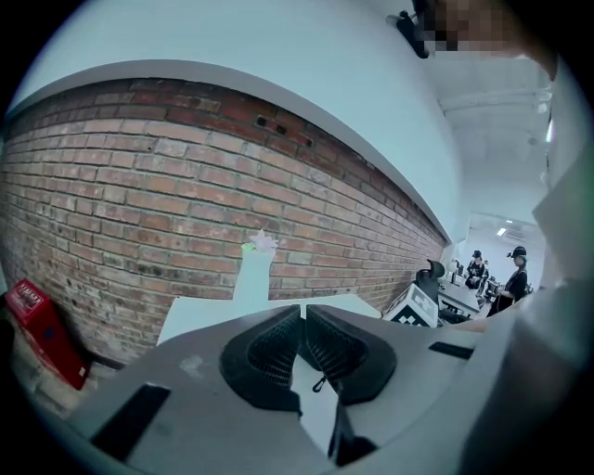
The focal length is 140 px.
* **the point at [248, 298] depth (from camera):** 12.0 inches
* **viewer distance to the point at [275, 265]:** 21.5 inches
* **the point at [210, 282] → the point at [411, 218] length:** 54.6 inches
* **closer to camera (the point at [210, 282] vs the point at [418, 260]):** The point at [210, 282]
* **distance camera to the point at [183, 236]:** 14.9 inches
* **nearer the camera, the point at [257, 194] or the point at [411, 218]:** The point at [257, 194]
